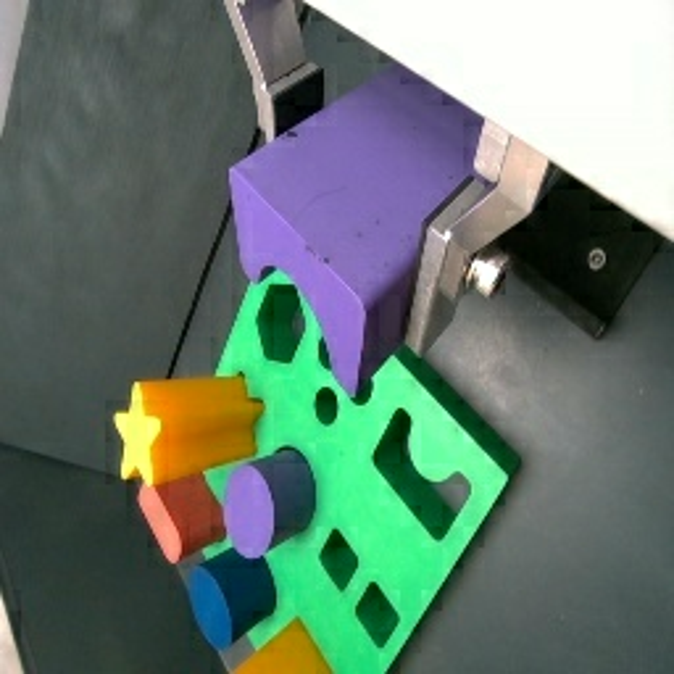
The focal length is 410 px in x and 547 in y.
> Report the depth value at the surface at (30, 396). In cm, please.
47.0 cm
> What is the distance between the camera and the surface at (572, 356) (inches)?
10.6 in
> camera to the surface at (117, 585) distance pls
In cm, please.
44.7 cm
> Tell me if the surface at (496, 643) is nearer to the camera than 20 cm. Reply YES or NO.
NO
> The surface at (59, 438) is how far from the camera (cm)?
49.5 cm
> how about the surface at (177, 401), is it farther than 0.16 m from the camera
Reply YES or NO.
YES
